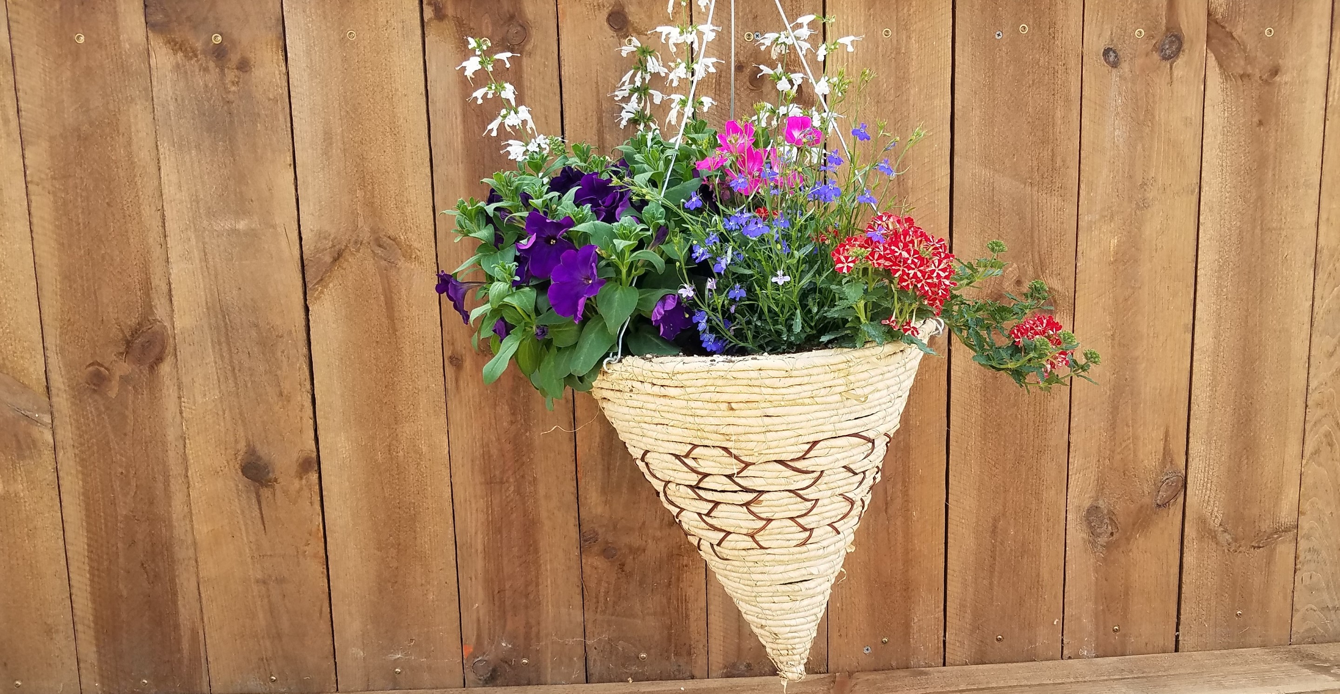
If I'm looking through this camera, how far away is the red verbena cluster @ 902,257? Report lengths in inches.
38.6 in.

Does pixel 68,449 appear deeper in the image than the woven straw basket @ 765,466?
Yes.

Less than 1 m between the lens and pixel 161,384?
No.

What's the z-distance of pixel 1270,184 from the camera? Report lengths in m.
1.425 m.

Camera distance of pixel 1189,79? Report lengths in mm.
1394 mm.

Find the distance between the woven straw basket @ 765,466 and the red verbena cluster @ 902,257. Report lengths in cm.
22.4 cm.

